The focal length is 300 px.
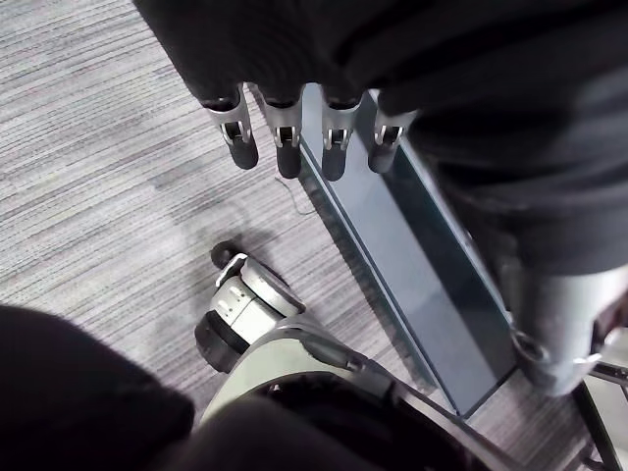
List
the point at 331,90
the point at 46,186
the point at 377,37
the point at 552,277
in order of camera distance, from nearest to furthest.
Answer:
the point at 377,37
the point at 552,277
the point at 331,90
the point at 46,186

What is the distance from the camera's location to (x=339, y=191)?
20.75 inches

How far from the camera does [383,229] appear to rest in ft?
1.77

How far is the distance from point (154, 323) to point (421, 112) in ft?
2.04

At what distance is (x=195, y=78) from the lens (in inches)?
3.42

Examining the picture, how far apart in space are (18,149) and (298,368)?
66.7 centimetres

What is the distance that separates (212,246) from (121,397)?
0.57 m

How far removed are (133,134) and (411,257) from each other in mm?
577

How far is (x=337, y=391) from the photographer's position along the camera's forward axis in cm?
17.3

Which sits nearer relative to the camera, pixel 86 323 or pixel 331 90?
pixel 331 90

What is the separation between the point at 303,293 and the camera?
0.64 m

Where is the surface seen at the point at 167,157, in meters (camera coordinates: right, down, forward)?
(-0.307, -0.171, 0.590)

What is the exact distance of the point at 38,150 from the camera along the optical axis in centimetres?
53.1

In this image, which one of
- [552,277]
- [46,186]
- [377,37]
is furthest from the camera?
[46,186]

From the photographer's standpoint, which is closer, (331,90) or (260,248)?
(331,90)

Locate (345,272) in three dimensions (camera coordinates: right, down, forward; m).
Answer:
(0.051, 0.062, 0.669)

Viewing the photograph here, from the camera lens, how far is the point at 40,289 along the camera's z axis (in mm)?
516

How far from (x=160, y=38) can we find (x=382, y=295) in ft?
1.69

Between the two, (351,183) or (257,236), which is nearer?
(351,183)

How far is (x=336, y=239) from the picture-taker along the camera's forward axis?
669 mm

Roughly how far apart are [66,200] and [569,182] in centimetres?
70.1

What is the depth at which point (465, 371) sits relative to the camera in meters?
0.56

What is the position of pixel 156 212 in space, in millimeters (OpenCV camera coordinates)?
(-321, -62, 576)
